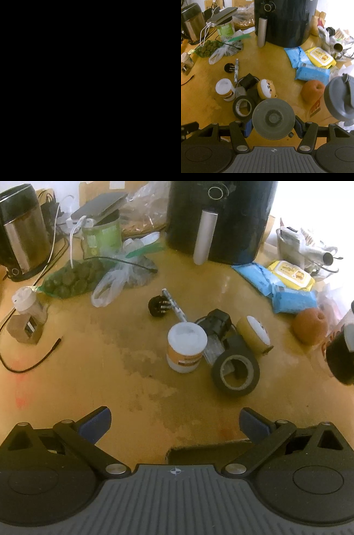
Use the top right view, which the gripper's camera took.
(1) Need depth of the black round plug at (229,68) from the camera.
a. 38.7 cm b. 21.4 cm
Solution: a
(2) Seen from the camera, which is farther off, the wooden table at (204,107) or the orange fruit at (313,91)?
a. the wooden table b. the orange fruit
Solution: a
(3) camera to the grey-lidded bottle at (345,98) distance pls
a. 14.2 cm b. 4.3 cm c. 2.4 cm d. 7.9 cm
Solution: a
